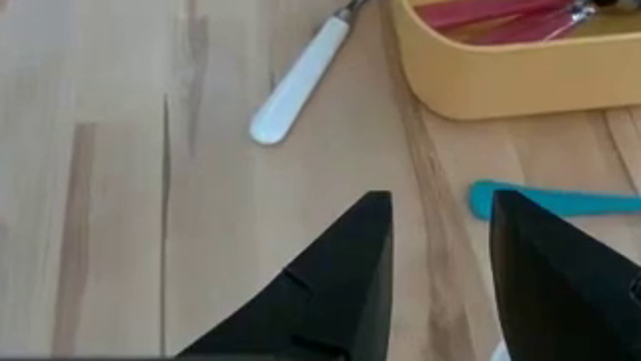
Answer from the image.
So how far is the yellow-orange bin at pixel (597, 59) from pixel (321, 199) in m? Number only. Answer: 0.142
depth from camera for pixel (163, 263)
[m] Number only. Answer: 0.304
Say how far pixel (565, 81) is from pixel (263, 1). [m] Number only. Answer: 0.178
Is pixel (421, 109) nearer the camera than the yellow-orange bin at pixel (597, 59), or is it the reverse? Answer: yellow-orange bin at pixel (597, 59)
